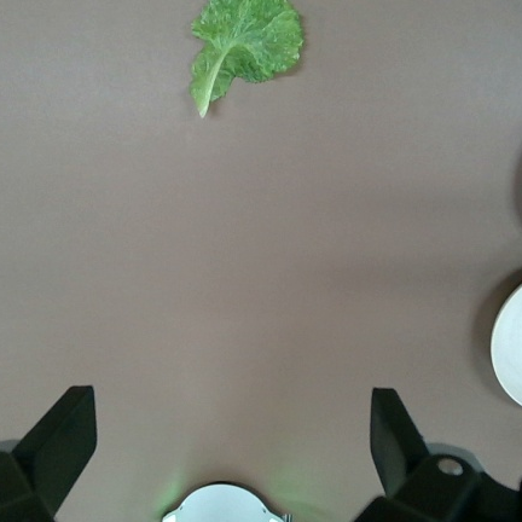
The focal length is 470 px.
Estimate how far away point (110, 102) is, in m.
0.588
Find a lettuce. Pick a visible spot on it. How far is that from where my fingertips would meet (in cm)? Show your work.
Where the fingertips would meet: pixel (233, 414), depth ≈ 16.4 cm
Lettuce: pixel (249, 27), depth ≈ 55.3 cm
Forward = object depth - fingertip depth = 55.3 - 16.4 = 38.9 cm
Right of the fingertips ≈ -0.5 cm
Down from the fingertips ≈ -31.1 cm
Distance = sqrt(forward^2 + right^2 + down^2) = sqrt(38.9^2 + (-0.5)^2 + (-31.1)^2) = 49.8 cm
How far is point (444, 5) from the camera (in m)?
0.552
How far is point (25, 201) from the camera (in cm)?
62.1
